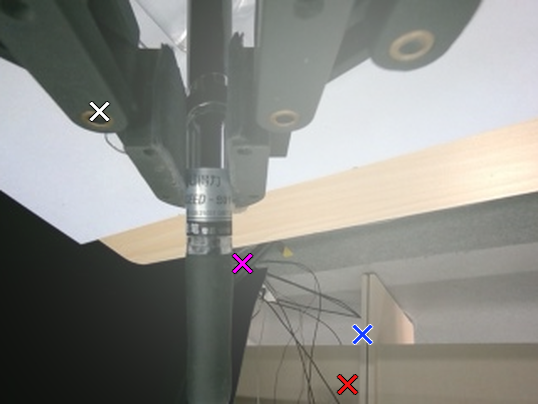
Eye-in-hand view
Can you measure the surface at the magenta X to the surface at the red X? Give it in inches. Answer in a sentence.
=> The 3D distance between the surface at the magenta X and the surface at the red X comes to 26.0 inches.
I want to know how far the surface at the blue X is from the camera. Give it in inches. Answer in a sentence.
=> Measured from the camera, the surface at the blue X is 62.0 inches away.
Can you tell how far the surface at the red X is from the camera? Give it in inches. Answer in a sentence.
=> The estimated depth of the surface at the red X from the camera is 59.6 inches.
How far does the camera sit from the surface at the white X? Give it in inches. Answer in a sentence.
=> The depth of the surface at the white X is 2.6 inches.
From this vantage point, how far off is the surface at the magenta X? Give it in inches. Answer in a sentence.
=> The distance between the lens and the surface at the magenta X is 57.9 inches.
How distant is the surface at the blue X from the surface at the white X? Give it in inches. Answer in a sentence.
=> In the real scene, the surface at the white X and the surface at the blue X are separated by 65.8 inches, point to point.
